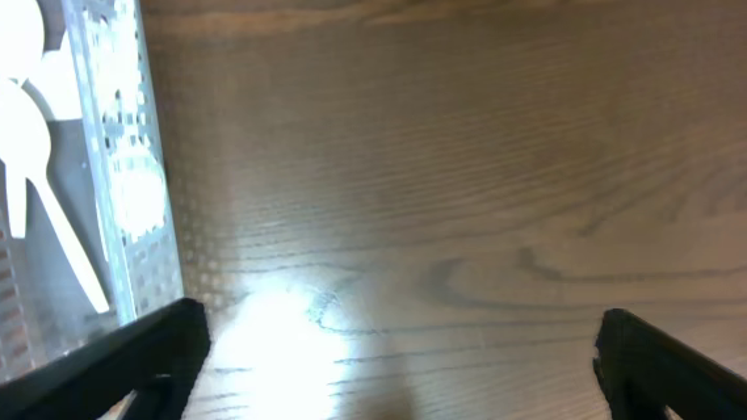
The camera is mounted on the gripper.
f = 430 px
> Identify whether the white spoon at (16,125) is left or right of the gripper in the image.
Left
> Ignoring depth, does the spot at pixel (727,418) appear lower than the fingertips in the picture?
Yes
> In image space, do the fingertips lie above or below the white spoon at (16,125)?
Below
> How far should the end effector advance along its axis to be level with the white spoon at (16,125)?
0.194m
